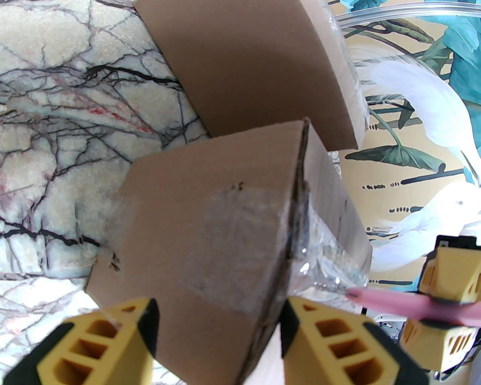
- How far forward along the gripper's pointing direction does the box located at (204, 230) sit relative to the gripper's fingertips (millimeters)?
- approximately 31 mm
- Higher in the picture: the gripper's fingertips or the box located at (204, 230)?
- the box located at (204, 230)
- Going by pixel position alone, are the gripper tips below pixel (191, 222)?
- yes
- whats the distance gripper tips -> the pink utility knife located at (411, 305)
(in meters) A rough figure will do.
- approximately 0.09 m
